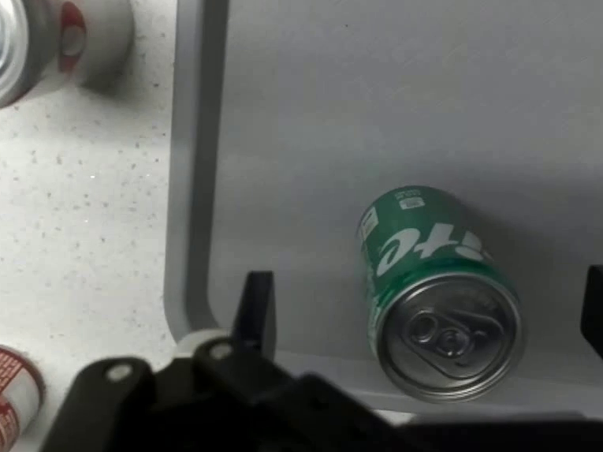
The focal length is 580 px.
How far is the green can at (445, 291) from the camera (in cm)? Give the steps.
Physical span ≈ 5.0 cm
Edge pixels: (368, 300), (509, 285)
Span in the image = √((509 - 368)² + (300 - 285)²) = 142 px
Distance = focal length × physical span / span in the image = 580 × 5.0 / 142 = 20.4 cm
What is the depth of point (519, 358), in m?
0.21
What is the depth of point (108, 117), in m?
0.28
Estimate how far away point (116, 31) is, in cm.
24.4
